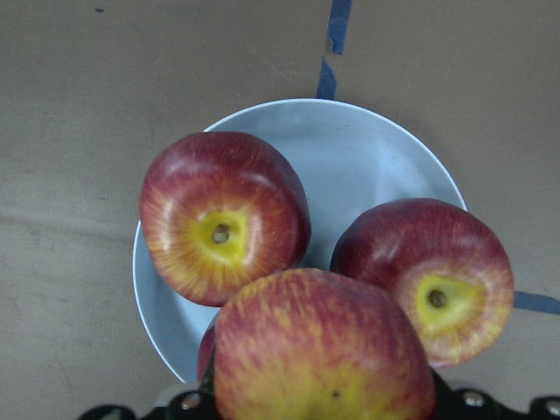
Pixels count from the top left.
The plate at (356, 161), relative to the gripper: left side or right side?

right

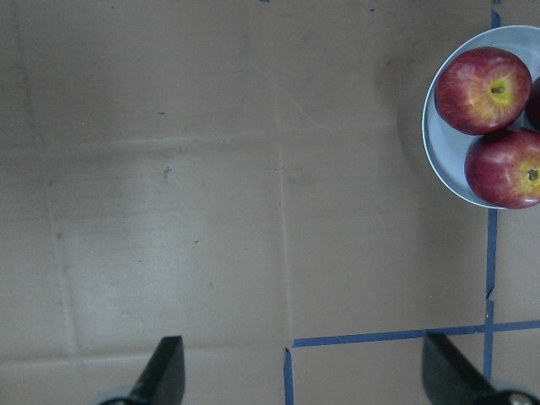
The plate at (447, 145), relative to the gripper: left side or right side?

right

